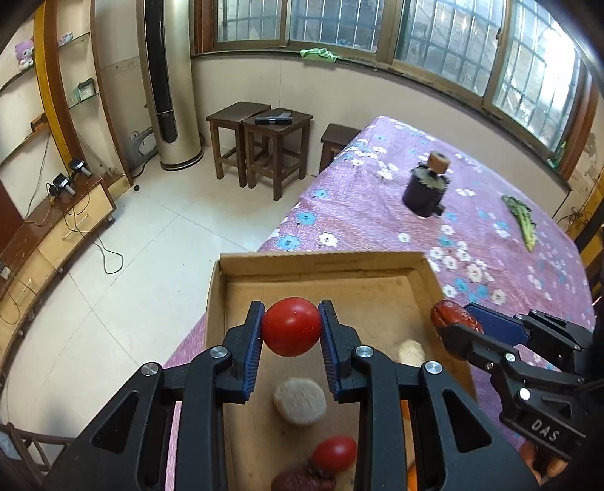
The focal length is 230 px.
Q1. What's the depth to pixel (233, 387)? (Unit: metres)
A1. Looks like 0.065 m.

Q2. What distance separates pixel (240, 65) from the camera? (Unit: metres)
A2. The depth is 1.179 m.

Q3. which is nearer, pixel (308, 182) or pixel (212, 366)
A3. Should be pixel (212, 366).

